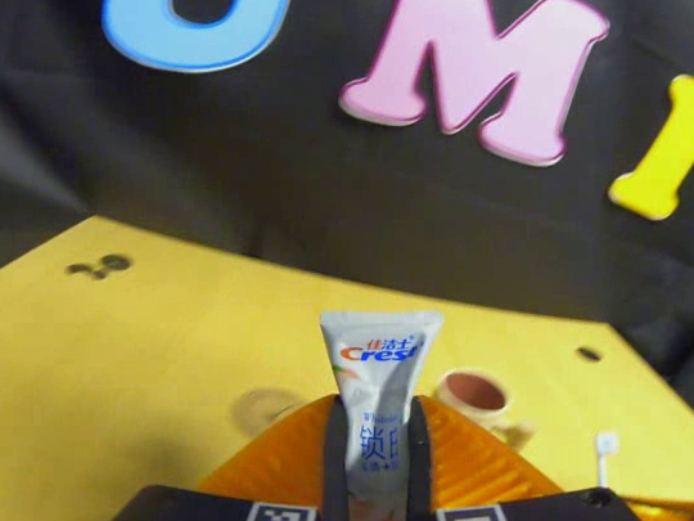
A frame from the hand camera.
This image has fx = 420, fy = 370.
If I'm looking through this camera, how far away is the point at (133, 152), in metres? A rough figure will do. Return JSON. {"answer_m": 0.60}
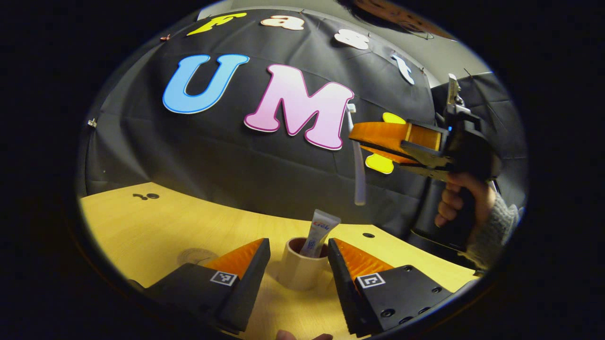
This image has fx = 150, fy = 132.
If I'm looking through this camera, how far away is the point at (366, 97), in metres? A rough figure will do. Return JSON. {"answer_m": 0.53}
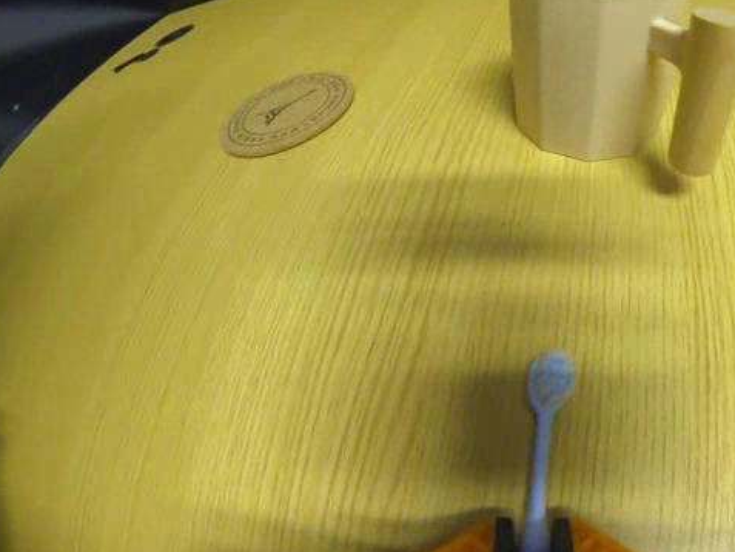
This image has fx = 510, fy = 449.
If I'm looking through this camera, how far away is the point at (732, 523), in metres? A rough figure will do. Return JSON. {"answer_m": 0.10}
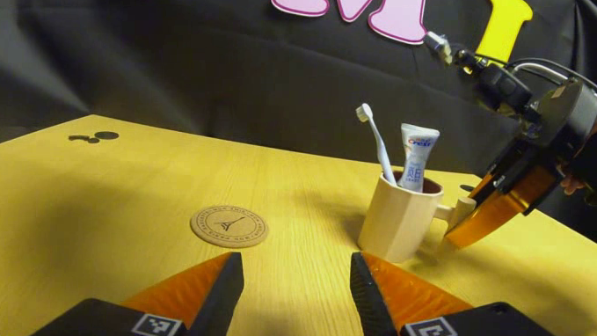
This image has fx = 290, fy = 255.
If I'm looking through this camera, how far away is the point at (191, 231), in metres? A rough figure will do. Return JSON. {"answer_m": 0.30}
